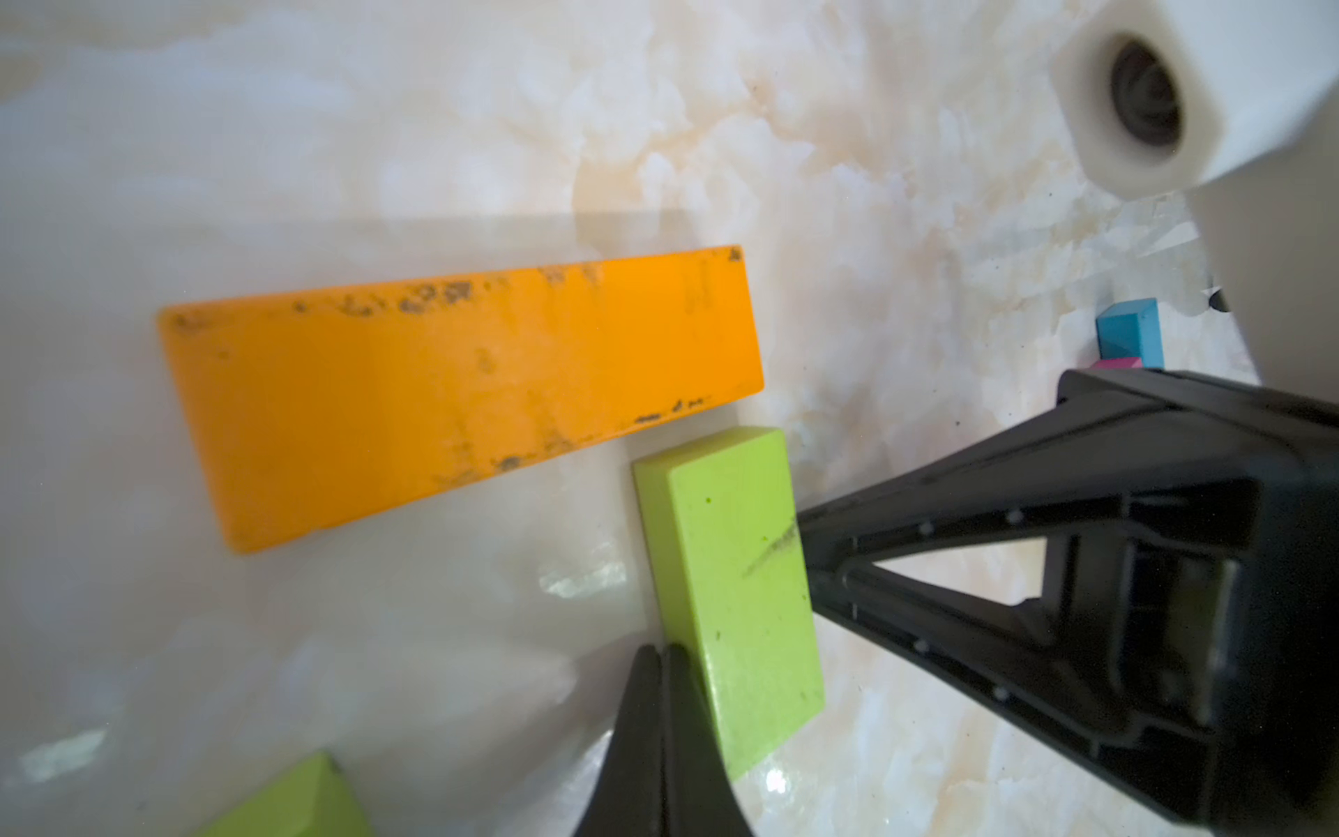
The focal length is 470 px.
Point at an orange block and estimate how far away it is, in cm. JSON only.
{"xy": [463, 390], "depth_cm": 6.7}
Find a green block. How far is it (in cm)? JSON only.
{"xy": [731, 579], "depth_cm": 8.8}
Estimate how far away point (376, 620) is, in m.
0.073
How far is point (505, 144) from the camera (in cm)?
8.4
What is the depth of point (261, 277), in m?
0.067
